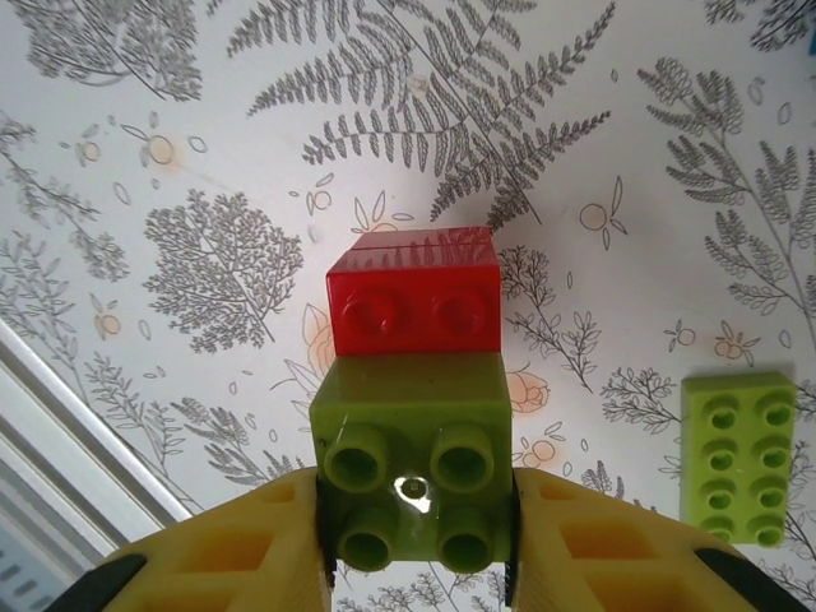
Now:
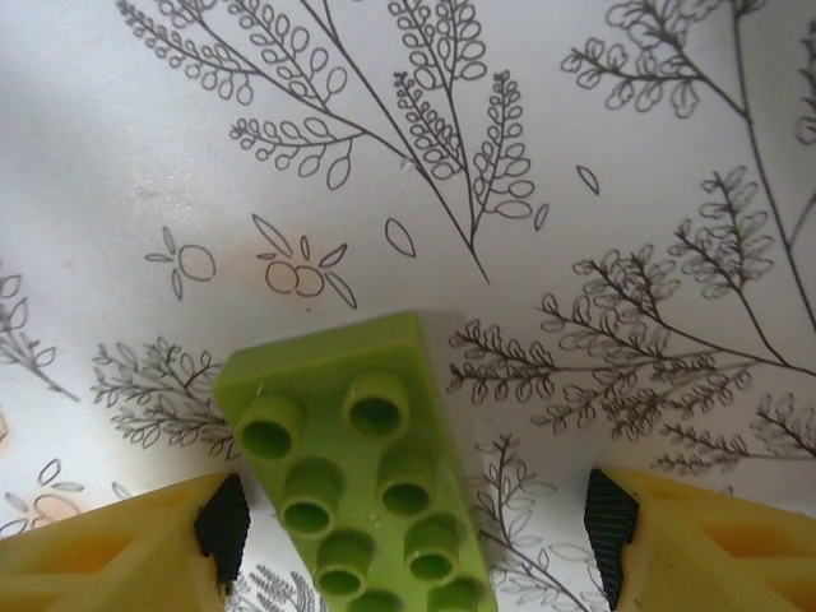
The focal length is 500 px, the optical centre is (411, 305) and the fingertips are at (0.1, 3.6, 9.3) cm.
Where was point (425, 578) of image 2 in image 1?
[765, 505]
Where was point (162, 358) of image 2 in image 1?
[646, 378]
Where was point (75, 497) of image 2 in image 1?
[557, 445]
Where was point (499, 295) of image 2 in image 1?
out of view
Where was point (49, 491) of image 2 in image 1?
[545, 439]
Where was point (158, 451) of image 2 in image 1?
[617, 424]
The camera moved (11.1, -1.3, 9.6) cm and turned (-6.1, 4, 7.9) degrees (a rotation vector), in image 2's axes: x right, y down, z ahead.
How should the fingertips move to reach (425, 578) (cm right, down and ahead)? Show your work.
Match in image 1: (765, 505)
Lens distortion: small
Without the rotation = (765, 505) rotated by (6.1, -4, -7.9) degrees = (724, 394)
Shift in x = 724 - 425 = 299 px
Pixels from centre = 724 - 411 = 313 px
Depth = (focal length * move right - pixels from centre * move ahead) / shift = (500 * 11.1 - 313 * 9.6) / 299 = (5550 - 3004.8) / 299 = 2545.2 / 299 = 8.5 cm
Right of the camera = (x - centre x) * depth / focal length = (425 - 411) * 8.5 / 500 = 0.2 cm
Down from the camera = (y - centre y) * depth / focal length = (578 - 305) * 8.5 / 500 = 4.6 cm
From the fingertips = (right, down, depth) - fingertips = (0.2, 4.6, 8.5) - (0.1, 3.6, 9.3) = (0.1, 1.0, -0.8) cm
Would the fingertips close on that exact spot? yes
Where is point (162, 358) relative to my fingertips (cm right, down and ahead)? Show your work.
Match in image 1: (646, 378)
Lens distortion: small
Without the rotation = (646, 378) rotated by (6.1, -4, -7.9) degrees = (607, 294)
Shift in x = 607 - 162 = 445 px
Pixels from centre = 607 - 411 = 196 px
Depth = (focal length * move right - pixels from centre * move ahead) / shift = (500 * 11.1 - 196 * 9.6) / 445 = (5550 - 1881.6) / 445 = 3668.4 / 445 = 8.2 cm
Right of the camera = (x - centre x) * depth / focal length = (162 - 411) * 8.2 / 500 = -4.1 cm
Down from the camera = (y - centre y) * depth / focal length = (358 - 305) * 8.2 / 500 = 0.9 cm
From the fingertips = (right, down, depth) - fingertips = (-4.1, 0.9, 8.2) - (0.1, 3.6, 9.3) = (-4.2, -2.7, -1.1) cm
Would the fingertips close on that exact spot? no
